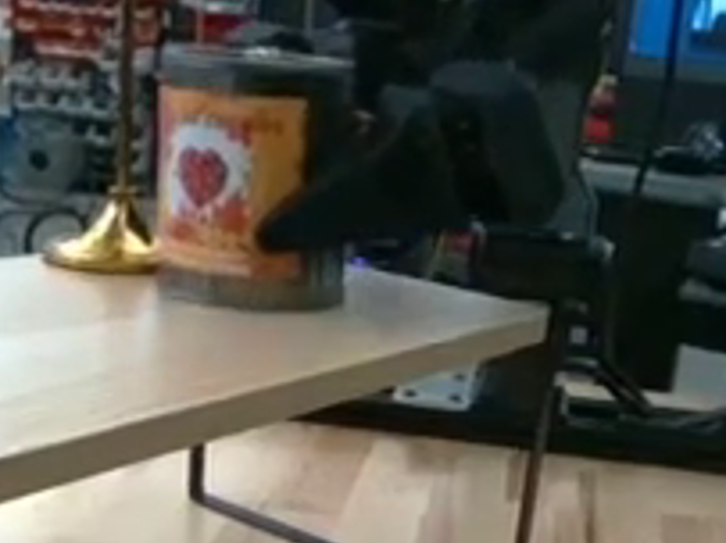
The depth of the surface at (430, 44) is 47.0 cm.
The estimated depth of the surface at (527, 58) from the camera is 47.9 cm.
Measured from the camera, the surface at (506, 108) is 42.8 cm away.
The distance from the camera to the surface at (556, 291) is 48.3 cm.
